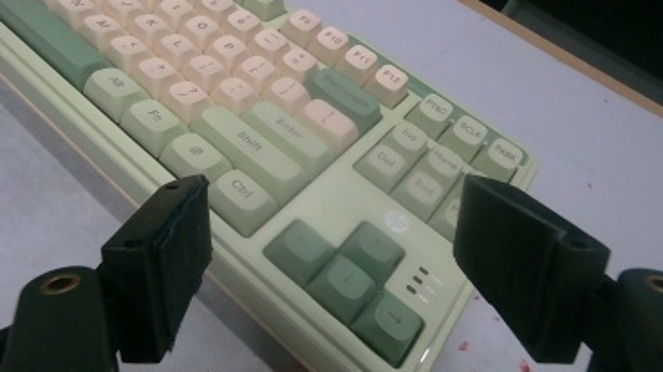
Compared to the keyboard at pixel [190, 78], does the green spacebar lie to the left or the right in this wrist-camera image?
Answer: left
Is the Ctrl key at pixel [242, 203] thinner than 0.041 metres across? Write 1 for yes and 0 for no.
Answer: 1
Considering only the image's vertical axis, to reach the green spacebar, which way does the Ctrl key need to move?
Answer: up
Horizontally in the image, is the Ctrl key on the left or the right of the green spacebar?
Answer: right
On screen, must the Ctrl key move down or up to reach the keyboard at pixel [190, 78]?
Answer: up
